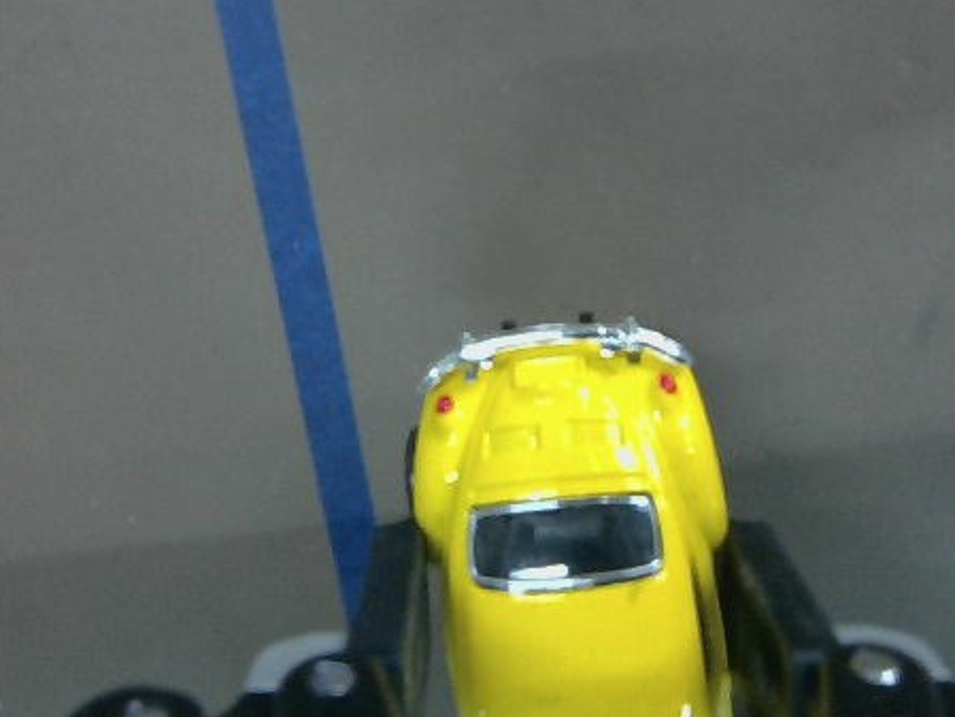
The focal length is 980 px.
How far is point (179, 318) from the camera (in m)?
0.19
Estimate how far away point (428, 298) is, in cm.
18.5
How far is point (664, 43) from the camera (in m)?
0.17
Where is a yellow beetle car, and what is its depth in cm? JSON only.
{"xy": [568, 501], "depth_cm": 14.2}
